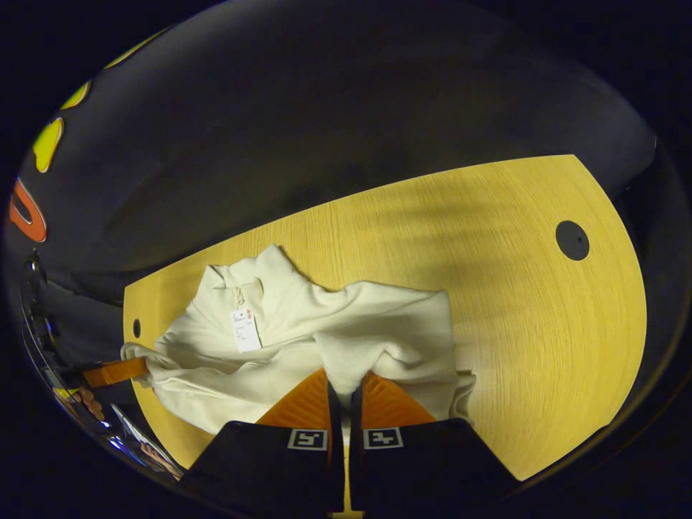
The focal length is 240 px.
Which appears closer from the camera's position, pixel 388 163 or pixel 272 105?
pixel 272 105

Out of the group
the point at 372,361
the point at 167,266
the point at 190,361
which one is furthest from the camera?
the point at 167,266

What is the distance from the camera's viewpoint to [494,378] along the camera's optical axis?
0.568ft

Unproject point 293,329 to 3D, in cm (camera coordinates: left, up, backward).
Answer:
(6.2, -9.4, -25.6)

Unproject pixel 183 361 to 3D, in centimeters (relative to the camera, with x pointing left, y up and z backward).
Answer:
(27.1, -19.0, -27.7)

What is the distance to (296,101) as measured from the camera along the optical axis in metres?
0.178

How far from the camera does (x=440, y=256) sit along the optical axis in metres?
0.243

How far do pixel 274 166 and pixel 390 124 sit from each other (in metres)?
0.153

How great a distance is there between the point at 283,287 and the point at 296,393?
181mm

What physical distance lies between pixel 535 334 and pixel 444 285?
129 millimetres

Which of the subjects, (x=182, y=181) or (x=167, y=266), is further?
(x=167, y=266)

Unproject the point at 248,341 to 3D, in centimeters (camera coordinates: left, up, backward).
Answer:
(13.0, -12.2, -26.9)

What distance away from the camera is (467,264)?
0.230 meters

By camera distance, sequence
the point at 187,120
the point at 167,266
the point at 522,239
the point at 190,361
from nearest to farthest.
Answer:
the point at 187,120
the point at 522,239
the point at 190,361
the point at 167,266

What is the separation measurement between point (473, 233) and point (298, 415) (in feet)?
0.855

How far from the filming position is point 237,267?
1.026 feet

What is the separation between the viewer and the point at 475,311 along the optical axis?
20.9 centimetres

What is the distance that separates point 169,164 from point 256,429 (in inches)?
12.65

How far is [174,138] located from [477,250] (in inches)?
15.11

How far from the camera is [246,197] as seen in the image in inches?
11.90

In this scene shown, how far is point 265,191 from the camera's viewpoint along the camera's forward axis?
11.77 inches

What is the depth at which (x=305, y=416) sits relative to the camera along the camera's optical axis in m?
0.080

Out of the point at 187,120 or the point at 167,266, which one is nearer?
the point at 187,120
